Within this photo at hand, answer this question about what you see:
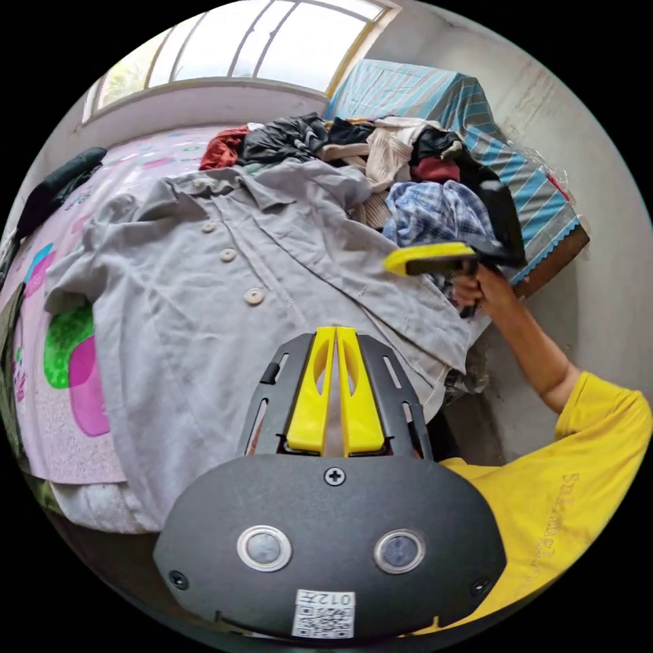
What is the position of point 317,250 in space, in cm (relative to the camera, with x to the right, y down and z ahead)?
(-2.4, -15.6, 34.5)

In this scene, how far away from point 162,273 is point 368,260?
0.365m

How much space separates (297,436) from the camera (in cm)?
6.3

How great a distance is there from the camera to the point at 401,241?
0.437m

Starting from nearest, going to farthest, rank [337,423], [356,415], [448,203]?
[356,415], [337,423], [448,203]

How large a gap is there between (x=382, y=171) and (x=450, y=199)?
244 mm

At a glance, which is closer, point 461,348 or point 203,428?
point 203,428

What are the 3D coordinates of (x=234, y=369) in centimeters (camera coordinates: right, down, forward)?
(-10.5, 4.0, 19.3)

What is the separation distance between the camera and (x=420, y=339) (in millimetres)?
322

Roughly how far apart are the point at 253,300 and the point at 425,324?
307mm

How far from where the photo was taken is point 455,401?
4.445ft

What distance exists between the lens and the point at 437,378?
12.28 inches

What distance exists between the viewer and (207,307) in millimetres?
217

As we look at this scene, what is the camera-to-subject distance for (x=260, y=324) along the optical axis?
0.230 m

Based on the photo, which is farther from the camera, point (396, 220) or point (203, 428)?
point (396, 220)

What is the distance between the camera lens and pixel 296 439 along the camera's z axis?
0.062 m

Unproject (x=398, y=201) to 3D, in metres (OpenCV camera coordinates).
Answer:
(0.189, -0.363, 0.441)

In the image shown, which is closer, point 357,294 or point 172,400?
point 172,400

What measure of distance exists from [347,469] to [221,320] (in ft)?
0.739

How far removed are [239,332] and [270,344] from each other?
0.041m

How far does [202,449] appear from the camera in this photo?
0.460 ft

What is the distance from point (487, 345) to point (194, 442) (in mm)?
1720

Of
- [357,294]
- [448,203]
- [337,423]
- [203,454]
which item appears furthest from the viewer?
[448,203]
